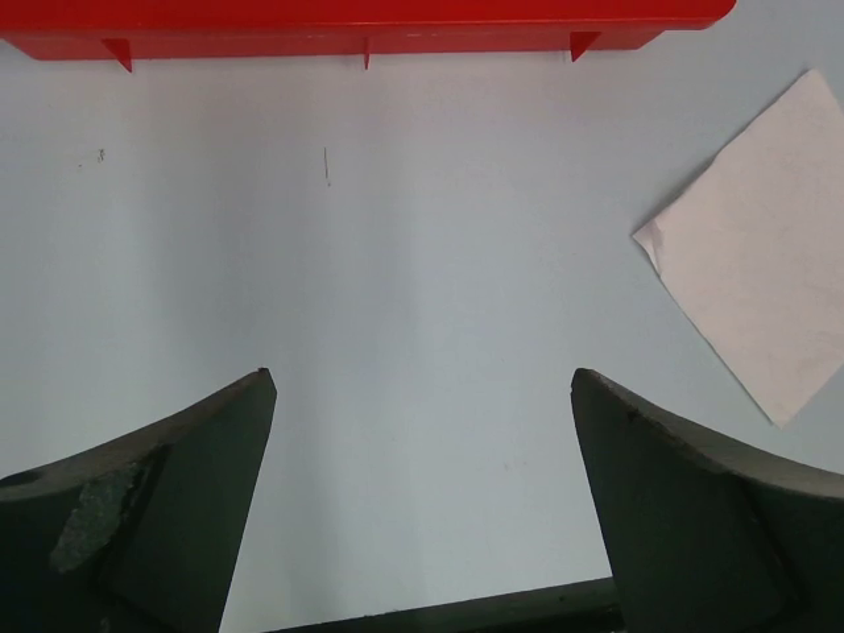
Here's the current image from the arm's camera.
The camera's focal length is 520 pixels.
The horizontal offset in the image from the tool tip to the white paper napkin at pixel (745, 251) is 0.250 m right.
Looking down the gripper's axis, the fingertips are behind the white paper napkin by 0.211 m.
